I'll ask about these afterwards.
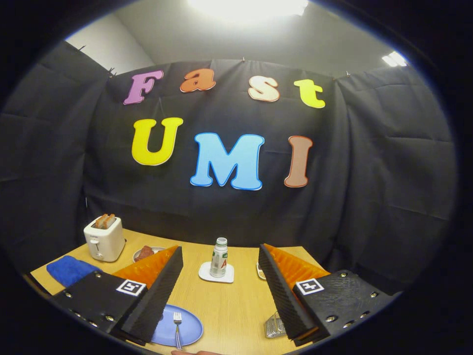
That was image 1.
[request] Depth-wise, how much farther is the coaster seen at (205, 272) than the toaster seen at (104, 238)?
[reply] approximately 13.0 centimetres
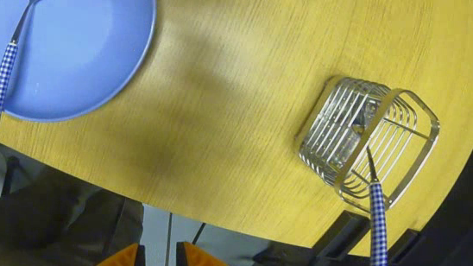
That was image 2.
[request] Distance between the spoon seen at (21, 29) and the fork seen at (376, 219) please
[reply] approximately 34.7 centimetres
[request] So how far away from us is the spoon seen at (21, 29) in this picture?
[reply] approximately 18.1 centimetres
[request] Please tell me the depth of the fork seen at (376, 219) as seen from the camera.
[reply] approximately 19.0 centimetres
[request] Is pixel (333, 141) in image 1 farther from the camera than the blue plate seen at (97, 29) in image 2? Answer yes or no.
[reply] yes
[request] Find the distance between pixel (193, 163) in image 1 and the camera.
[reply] approximately 76.4 centimetres
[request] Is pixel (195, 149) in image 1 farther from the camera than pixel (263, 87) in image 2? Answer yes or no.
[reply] yes
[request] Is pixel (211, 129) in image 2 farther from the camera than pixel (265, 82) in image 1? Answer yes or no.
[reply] no
